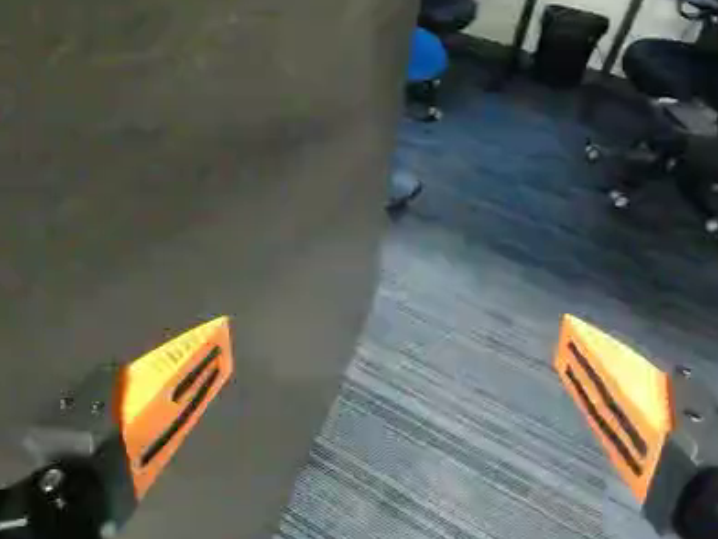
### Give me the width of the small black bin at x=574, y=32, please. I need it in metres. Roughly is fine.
0.31 metres wide.

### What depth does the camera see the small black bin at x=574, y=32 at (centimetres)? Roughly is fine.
Looks like 251 centimetres.

